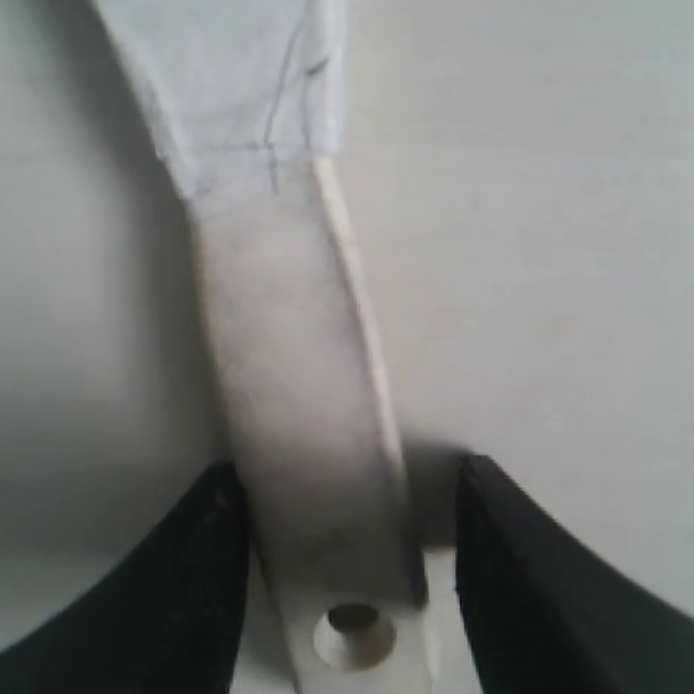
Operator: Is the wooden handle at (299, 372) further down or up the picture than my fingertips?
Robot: up
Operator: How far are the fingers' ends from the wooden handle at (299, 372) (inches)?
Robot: 1.3
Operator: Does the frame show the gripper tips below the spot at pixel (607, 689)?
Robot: no
